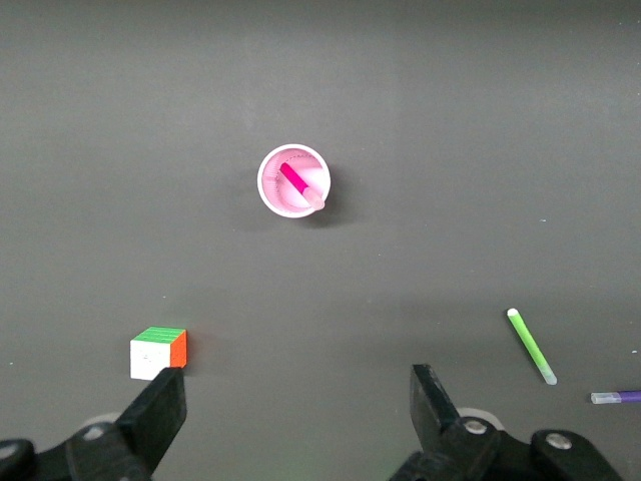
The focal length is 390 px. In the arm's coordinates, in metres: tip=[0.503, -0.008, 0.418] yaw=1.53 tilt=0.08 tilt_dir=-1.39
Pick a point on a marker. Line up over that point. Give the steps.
Marker: at (297, 184)
Where the gripper would land: (340, 256)
Offset right in the picture ≈ -0.050 m
Offset up in the picture ≈ 0.103 m
Picture right, in the arm's axes = (cos(yaw), sin(yaw)) = (cos(1.53), sin(1.53)) = (0.041, 0.999)
Picture up, in the arm's axes = (-sin(yaw), cos(yaw)) = (-0.999, 0.041)
Move = offset right · picture right + offset up · picture up = -0.050 · (0.041, 0.999) + 0.103 · (-0.999, 0.041) = (-0.105, -0.046) m
New position = tip + move = (0.503, -0.008) + (-0.105, -0.046) = (0.398, -0.054) m
Distance to move = √((-0.105)² + (-0.046)²) = 0.115 m
Lined up before moving (within 0.02 m)? 0.115 ≥ 0.02, so no
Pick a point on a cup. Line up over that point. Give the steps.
Cup: at (281, 195)
Where the gripper would land: (340, 256)
Offset right in the picture ≈ -0.078 m
Offset up in the picture ≈ 0.091 m
Picture right, in the arm's axes = (cos(yaw), sin(yaw)) = (cos(1.53), sin(1.53)) = (0.041, 0.999)
Picture up, in the arm's axes = (-sin(yaw), cos(yaw)) = (-0.999, 0.041)
Move = offset right · picture right + offset up · picture up = -0.078 · (0.041, 0.999) + 0.091 · (-0.999, 0.041) = (-0.094, -0.074) m
New position = tip + move = (0.503, -0.008) + (-0.094, -0.074) = (0.409, -0.082) m
Distance to move = √((-0.094)² + (-0.074)²) = 0.120 m
Lined up before moving (within 0.02 m)? 0.120 ≥ 0.02, so no
